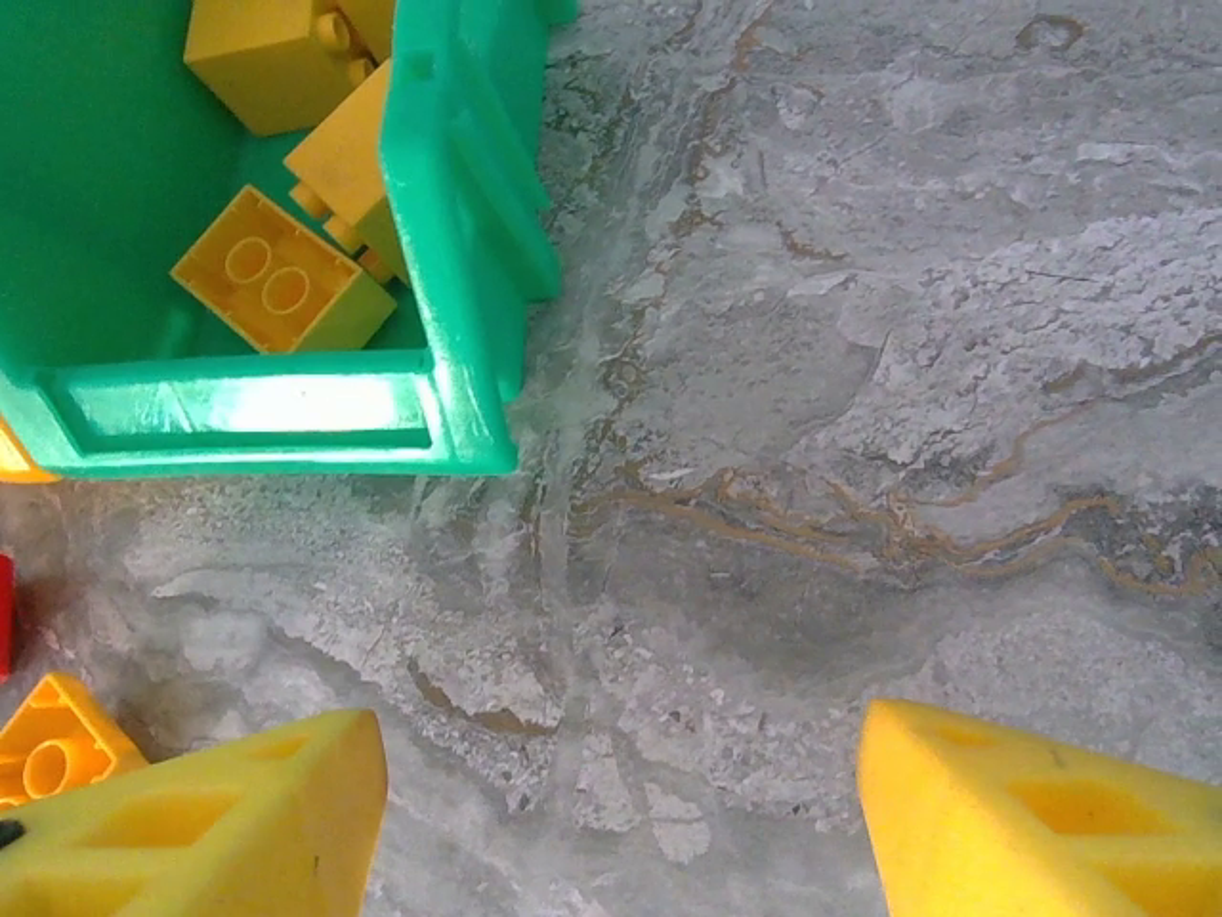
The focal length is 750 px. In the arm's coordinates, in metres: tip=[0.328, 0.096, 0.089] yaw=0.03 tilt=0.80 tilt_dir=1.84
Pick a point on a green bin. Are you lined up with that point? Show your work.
Green bin: pixel (125, 381)
Going straight down, the gripper lands at: (703, 728)
Gap right in the image ≈ -0.116 m
Gap up in the image ≈ 0.075 m
Image right, in the arm's axes = (cos(yaw), sin(yaw)) = (cos(0.03), sin(0.03)) = (1.000, 0.030)
Image up, in the arm's axes = (-sin(yaw), cos(yaw)) = (-0.030, 1.000)
Move = gap right × image right + gap up × image up = -0.116 × (1.000, 0.030) + 0.075 × (-0.030, 1.000) = (-0.118, 0.072) m
Target = tip + move = (0.328, 0.096) + (-0.118, 0.072) = (0.210, 0.168) m
Length of the move = √((-0.118)² + 0.072²) = 0.138 m
Lined up (within 0.02 m)? 0.138 ≥ 0.02, so no
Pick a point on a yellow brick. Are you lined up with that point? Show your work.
Yellow brick: pixel (277, 285)
Going straight down, the gripper lands at: (703, 728)
Gap right in the image ≈ -0.097 m
Gap up in the image ≈ 0.107 m
Image right, in the arm's axes = (cos(yaw), sin(yaw)) = (cos(0.03), sin(0.03)) = (1.000, 0.030)
Image up, in the arm's axes = (-sin(yaw), cos(yaw)) = (-0.030, 1.000)
Move = gap right × image right + gap up × image up = -0.097 × (1.000, 0.030) + 0.107 × (-0.030, 1.000) = (-0.100, 0.104) m
Target = tip + move = (0.328, 0.096) + (-0.100, 0.104) = (0.228, 0.200) m
Length of the move = √((-0.100)² + 0.104²) = 0.144 m
Lined up (within 0.02 m)? 0.144 ≥ 0.02, so no
